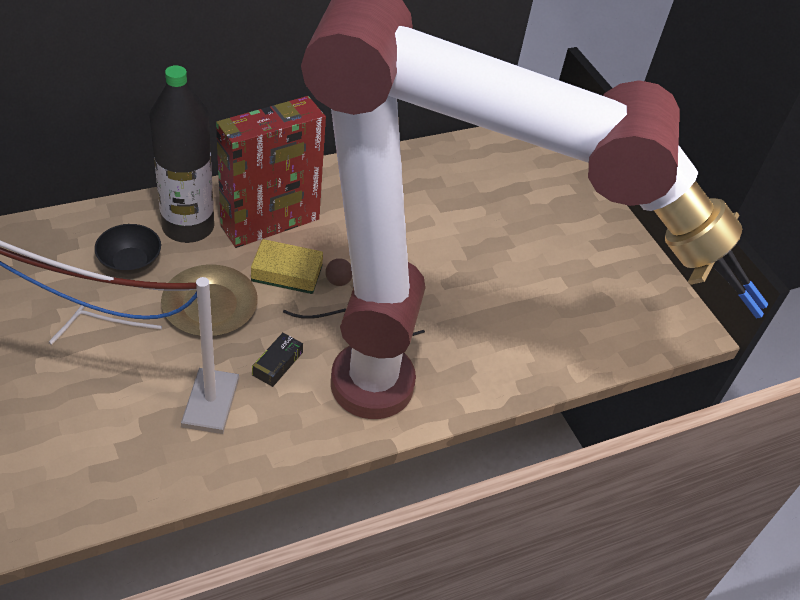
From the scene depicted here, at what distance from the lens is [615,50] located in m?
3.24

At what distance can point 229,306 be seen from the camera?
1.50 meters

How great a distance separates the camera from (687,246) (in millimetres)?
1083

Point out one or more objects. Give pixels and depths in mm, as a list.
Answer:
- ball [339, 272]: 1526 mm
- bowl [128, 248]: 1558 mm

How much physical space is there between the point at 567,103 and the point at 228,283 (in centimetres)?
71.0

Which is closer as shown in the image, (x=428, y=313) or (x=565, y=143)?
(x=565, y=143)

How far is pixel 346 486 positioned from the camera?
79.36 inches

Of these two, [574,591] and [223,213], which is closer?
[574,591]

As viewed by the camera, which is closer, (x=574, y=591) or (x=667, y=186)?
(x=667, y=186)

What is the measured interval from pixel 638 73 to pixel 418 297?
7.093 ft

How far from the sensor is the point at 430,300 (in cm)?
156.0

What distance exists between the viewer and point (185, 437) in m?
1.34

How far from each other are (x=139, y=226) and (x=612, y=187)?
0.83m

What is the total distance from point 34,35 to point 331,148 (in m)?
0.66

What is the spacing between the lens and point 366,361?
133.4 cm

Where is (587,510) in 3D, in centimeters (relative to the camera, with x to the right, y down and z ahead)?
(24.4, 27.4, 123.2)

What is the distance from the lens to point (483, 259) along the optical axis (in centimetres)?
163.6

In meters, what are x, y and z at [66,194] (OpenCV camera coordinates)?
(-0.647, -0.205, 1.840)
